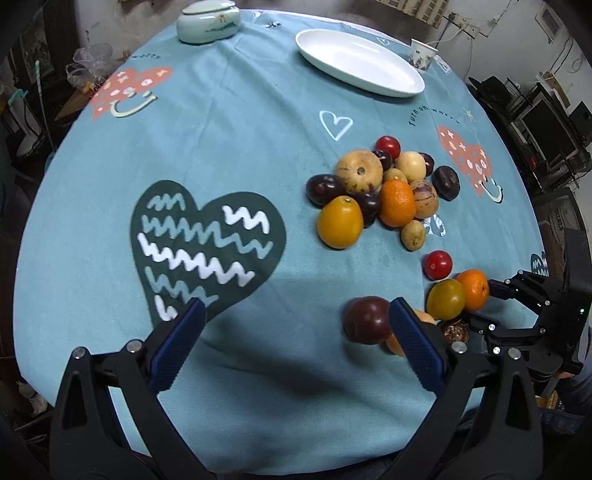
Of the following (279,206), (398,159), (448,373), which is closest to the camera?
(448,373)

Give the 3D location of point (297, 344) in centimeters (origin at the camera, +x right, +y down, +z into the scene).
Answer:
(0.1, 8.0, 16.0)

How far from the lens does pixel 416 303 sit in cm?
18.9

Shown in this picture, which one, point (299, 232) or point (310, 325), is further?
point (299, 232)

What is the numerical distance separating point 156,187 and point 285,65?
0.27 m

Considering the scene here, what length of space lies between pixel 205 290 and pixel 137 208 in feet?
0.34

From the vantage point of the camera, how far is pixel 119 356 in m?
0.05

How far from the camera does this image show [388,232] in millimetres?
210

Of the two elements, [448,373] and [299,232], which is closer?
[448,373]

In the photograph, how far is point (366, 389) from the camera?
153mm

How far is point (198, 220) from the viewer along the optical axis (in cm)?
17.6

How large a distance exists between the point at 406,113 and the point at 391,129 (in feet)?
0.25

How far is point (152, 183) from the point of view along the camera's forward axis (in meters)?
0.18

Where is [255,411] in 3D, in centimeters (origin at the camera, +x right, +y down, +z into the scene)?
(-3.1, 13.1, 13.5)

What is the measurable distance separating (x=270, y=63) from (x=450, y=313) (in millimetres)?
407

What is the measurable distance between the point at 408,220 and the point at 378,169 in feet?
0.18

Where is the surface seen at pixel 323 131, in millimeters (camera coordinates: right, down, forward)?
(31, -124, 239)

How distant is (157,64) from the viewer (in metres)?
0.24

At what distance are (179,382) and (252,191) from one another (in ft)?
0.57

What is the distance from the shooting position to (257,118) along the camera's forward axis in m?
0.23

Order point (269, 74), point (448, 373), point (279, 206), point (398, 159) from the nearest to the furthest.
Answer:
point (448, 373), point (279, 206), point (398, 159), point (269, 74)

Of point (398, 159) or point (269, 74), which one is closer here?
point (398, 159)

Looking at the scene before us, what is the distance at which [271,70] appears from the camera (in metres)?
0.27
